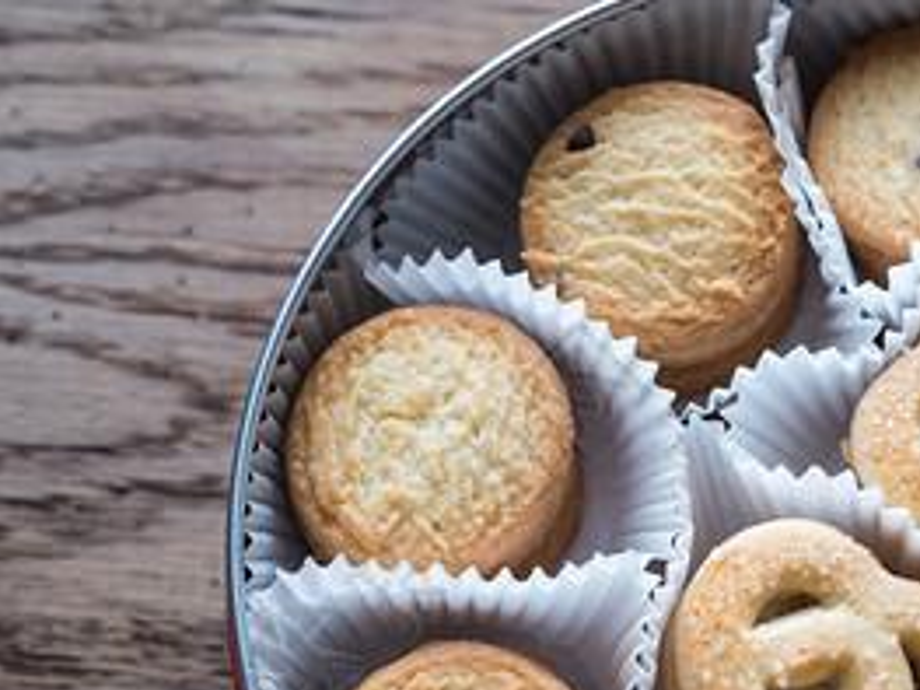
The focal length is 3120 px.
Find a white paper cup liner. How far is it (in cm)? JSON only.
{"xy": [914, 299], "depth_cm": 48.6}
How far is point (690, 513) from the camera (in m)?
0.477
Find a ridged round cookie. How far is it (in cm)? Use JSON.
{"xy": [669, 225], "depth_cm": 49.7}
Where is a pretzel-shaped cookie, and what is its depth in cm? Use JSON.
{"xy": [830, 674], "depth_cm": 45.9}
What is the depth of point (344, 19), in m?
0.570
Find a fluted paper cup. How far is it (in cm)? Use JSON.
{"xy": [578, 359], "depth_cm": 49.5}
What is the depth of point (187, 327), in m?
0.553
